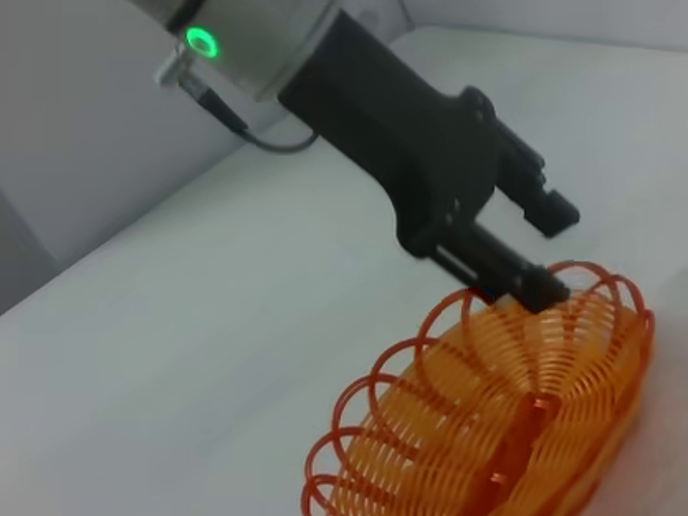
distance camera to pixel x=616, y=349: 415 mm
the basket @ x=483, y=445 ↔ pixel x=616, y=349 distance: 69 mm
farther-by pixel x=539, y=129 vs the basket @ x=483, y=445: 243 mm
